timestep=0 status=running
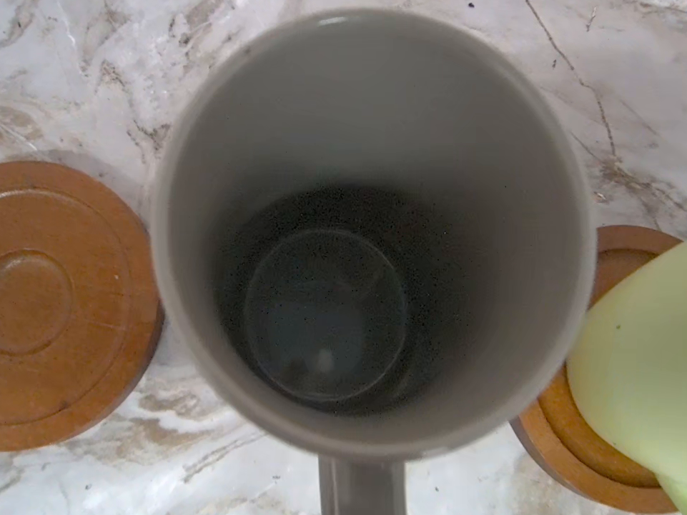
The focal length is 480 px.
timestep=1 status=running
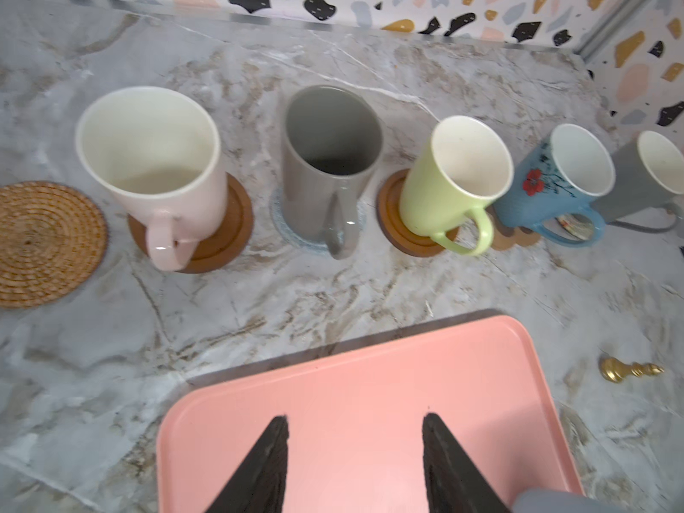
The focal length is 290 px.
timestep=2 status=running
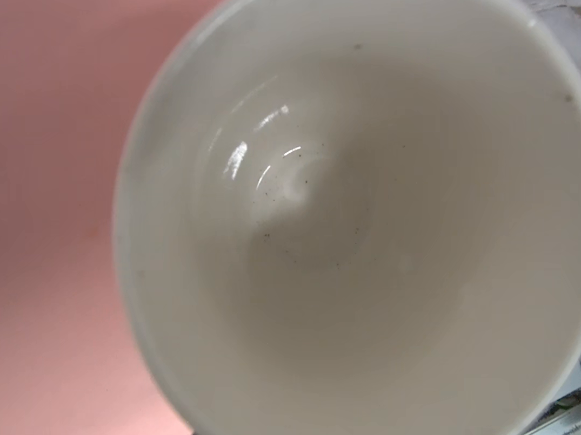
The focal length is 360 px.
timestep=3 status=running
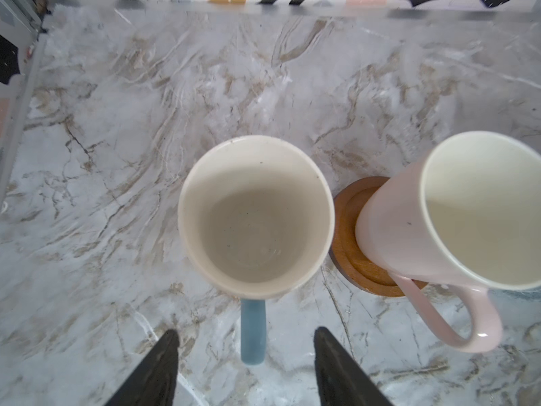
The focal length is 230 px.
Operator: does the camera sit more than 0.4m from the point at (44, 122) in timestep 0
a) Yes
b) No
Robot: b
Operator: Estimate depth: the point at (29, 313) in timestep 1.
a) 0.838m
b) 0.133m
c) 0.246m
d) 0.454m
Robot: c
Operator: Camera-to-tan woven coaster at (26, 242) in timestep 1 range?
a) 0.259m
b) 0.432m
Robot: a
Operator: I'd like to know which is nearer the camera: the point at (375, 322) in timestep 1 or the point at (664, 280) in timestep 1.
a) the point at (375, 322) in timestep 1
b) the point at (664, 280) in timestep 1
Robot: a
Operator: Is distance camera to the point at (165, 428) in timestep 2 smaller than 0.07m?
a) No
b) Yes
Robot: a
